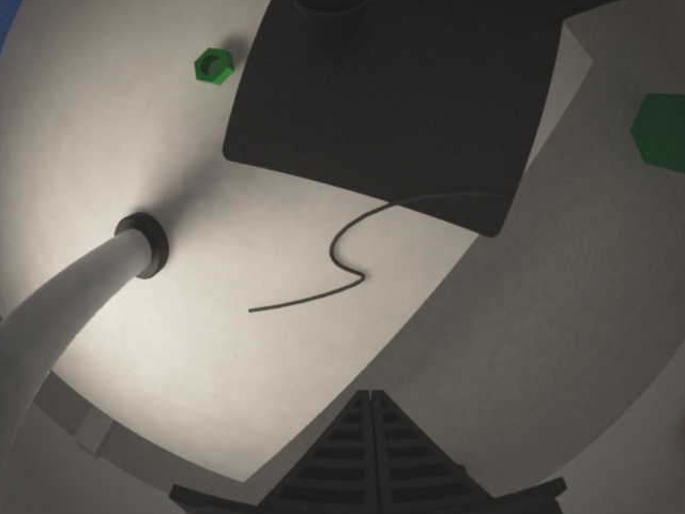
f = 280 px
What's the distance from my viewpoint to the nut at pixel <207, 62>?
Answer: ~9.2 inches.
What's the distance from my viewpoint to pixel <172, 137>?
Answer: ~10.8 inches.
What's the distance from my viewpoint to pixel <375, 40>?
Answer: ~9.3 inches.
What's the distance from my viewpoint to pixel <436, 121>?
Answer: ~10.7 inches.
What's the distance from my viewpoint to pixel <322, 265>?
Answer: ~13.2 inches.
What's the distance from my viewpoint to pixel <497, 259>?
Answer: ~40.9 inches.
